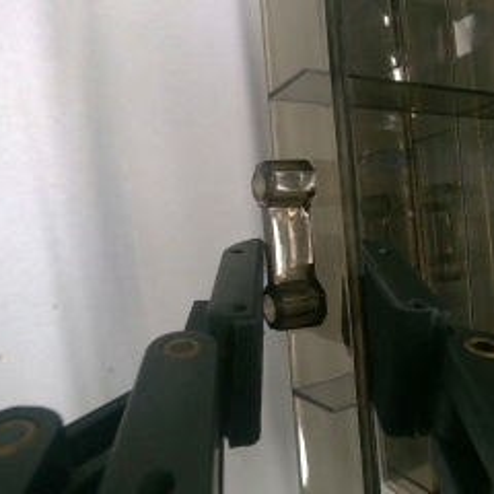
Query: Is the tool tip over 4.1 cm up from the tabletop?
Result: yes
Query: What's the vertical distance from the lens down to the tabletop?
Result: ~16.8 cm
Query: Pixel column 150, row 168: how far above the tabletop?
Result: ~0.0 cm
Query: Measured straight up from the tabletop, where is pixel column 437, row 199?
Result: ~3.9 cm
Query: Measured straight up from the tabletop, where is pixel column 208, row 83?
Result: ~0.0 cm
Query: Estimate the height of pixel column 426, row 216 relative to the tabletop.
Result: ~3.7 cm
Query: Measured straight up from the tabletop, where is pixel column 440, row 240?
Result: ~3.8 cm
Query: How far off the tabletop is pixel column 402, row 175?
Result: ~3.4 cm
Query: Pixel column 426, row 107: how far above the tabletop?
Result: ~4.3 cm
